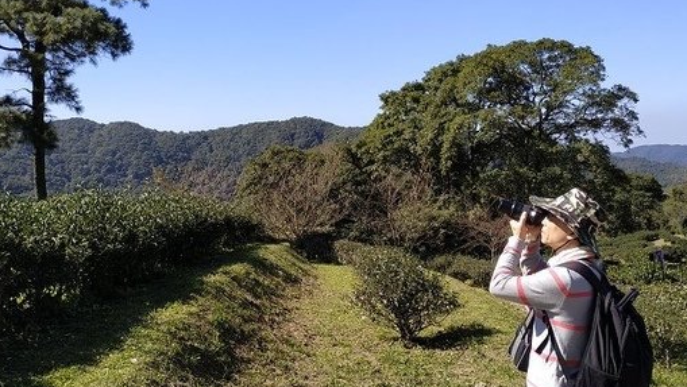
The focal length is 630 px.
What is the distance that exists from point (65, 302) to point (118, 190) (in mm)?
4468

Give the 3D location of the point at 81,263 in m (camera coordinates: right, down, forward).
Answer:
(-3.16, 0.85, 7.68)

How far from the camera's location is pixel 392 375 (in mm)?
7447

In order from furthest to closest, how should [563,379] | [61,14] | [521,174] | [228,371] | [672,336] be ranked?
[521,174] → [61,14] → [672,336] → [228,371] → [563,379]

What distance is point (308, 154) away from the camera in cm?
2849

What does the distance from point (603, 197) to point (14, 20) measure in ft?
60.8

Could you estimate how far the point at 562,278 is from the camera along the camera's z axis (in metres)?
2.52

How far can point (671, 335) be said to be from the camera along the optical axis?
856 centimetres

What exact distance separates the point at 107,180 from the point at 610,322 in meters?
74.2

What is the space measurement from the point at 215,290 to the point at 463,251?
15043mm

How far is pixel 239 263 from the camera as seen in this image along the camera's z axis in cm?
1302

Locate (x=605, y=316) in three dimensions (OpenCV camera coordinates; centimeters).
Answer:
(105, 49, 250)

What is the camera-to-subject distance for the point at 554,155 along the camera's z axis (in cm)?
2128

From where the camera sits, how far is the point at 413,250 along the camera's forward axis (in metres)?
22.7

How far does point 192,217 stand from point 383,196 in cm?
1129

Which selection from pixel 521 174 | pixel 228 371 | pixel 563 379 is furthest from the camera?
pixel 521 174

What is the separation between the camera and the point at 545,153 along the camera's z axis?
844 inches

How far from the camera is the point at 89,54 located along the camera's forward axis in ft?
53.3

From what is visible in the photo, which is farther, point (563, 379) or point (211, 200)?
point (211, 200)

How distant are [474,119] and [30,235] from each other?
17927mm

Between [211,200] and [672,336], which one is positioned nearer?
[672,336]

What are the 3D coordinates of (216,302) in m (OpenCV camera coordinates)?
(-1.85, 1.59, 9.22)

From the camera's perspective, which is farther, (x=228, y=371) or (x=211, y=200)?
(x=211, y=200)
